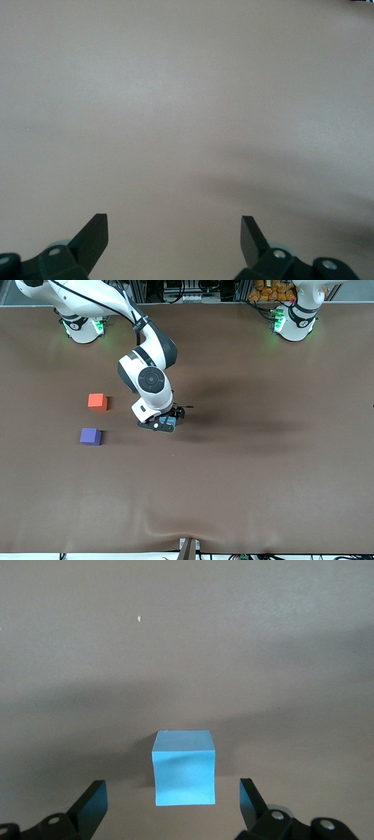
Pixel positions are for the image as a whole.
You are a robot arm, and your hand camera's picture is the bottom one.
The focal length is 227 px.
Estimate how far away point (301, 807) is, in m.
0.298
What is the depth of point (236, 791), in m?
0.290
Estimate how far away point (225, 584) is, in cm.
23.7
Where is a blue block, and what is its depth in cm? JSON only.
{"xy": [183, 767], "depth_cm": 21.0}
